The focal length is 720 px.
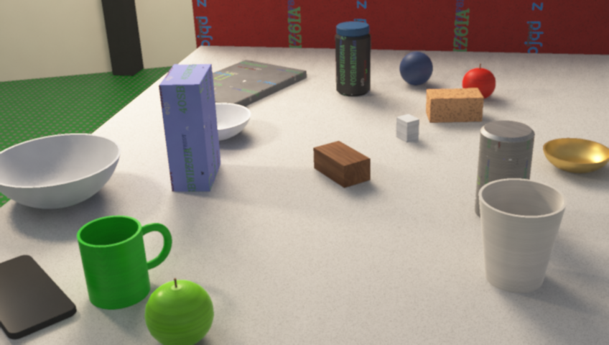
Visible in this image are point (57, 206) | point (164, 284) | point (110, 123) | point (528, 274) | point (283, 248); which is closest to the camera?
point (164, 284)

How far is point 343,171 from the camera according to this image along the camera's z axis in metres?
1.02

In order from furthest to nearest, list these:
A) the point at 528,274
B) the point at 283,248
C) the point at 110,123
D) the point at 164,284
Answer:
the point at 110,123, the point at 283,248, the point at 528,274, the point at 164,284

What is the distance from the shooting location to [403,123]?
3.853ft

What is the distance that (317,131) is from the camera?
123.9cm

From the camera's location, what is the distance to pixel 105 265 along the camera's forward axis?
2.502 ft

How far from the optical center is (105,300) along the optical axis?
78.3 cm

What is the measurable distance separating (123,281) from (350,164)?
0.39m

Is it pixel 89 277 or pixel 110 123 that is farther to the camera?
pixel 110 123

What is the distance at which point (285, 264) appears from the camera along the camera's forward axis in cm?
85.7

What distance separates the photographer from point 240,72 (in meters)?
1.50

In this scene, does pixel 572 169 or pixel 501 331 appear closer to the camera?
pixel 501 331

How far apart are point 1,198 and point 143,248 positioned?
1872mm

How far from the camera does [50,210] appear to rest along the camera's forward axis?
100.4cm

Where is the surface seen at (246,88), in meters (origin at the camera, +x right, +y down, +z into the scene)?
(-0.114, -0.166, 1.414)

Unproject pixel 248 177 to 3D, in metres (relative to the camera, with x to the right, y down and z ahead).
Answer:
(-0.085, 0.007, 1.081)

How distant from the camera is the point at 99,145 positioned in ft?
3.59

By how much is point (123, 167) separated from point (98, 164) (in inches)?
2.05

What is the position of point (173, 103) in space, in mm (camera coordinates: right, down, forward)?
(-180, -95, 985)

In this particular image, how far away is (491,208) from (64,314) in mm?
469

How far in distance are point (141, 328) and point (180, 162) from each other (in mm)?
323

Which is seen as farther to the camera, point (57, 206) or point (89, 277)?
point (57, 206)

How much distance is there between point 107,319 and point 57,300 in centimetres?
6.7
